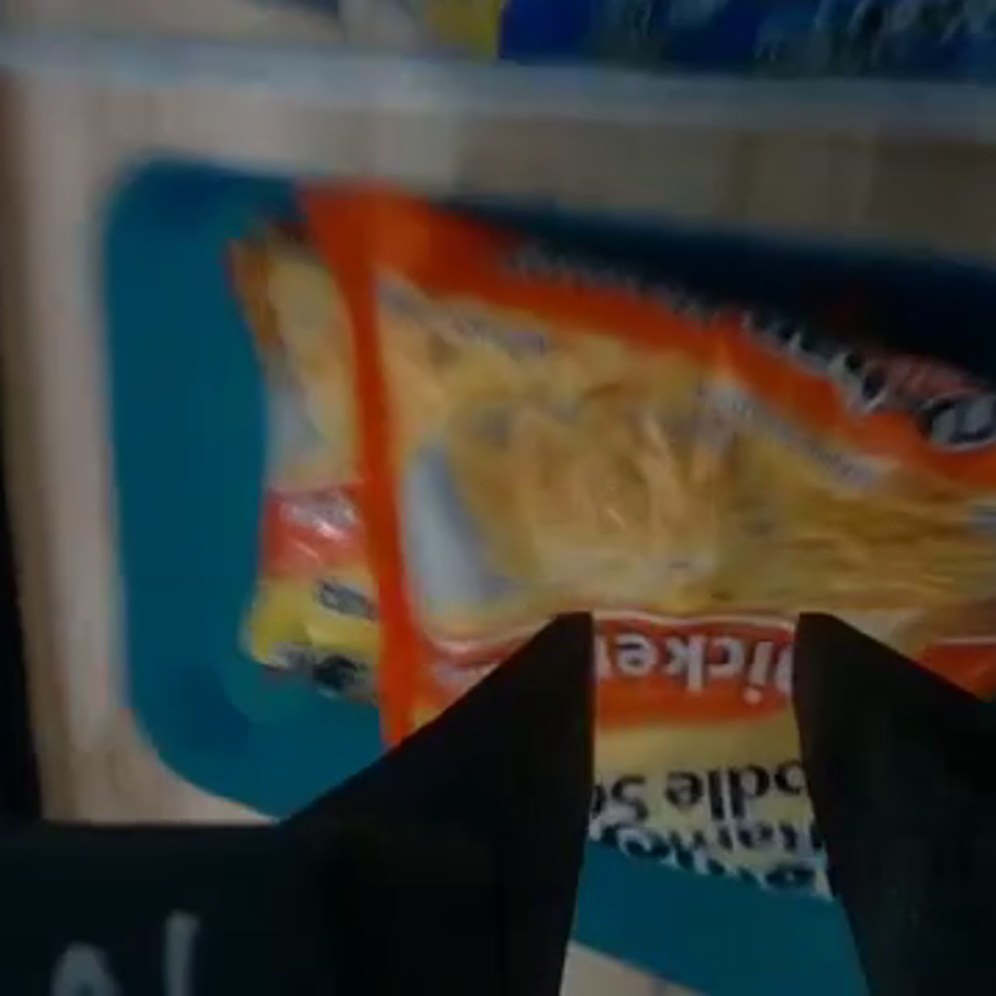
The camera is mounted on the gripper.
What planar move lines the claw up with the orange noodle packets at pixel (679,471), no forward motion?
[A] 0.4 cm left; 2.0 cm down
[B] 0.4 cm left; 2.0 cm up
B
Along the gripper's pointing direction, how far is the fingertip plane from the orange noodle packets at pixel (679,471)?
1.4 cm
